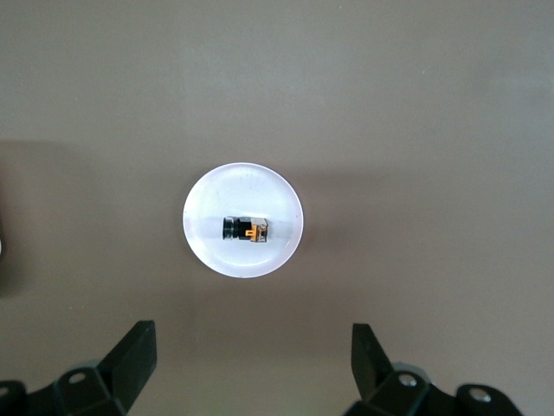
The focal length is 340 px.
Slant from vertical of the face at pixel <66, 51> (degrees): 90
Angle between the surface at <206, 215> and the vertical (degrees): 86
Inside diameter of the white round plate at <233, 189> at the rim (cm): 17
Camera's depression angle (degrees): 76
